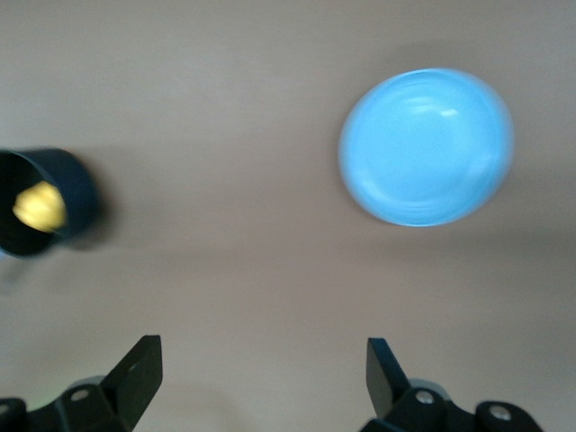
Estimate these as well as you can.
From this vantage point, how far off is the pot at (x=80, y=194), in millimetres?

538 mm.

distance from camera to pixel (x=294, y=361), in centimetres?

58.9 cm, roughly.

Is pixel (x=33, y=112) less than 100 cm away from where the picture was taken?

Yes.

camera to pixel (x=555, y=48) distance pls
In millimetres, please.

That's 406 mm.

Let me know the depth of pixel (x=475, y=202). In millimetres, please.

463 mm.

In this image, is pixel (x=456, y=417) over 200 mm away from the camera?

No.

